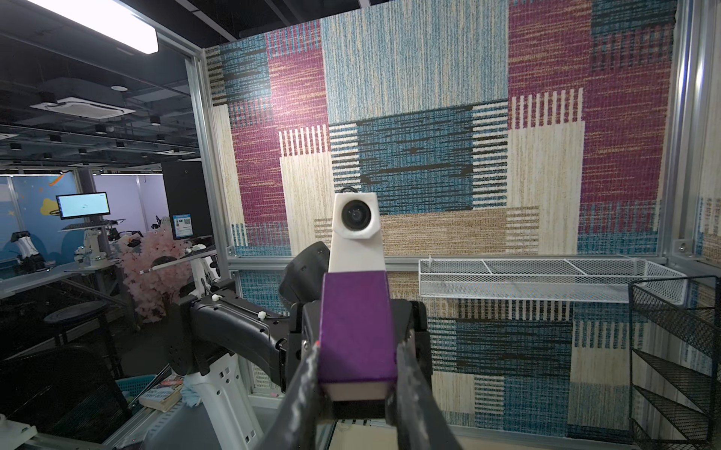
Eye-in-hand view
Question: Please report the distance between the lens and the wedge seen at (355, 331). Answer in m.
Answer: I'd say 0.097 m.

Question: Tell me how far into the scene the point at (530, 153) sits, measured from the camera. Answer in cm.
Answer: Somewhere near 53.3 cm.

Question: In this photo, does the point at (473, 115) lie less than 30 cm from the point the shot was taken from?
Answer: nope

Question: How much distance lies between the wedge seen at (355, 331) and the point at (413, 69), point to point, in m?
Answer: Best guess: 0.586 m.

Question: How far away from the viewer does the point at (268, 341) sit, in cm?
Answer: Depth: 30.6 cm.

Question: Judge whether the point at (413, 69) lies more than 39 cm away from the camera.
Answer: yep

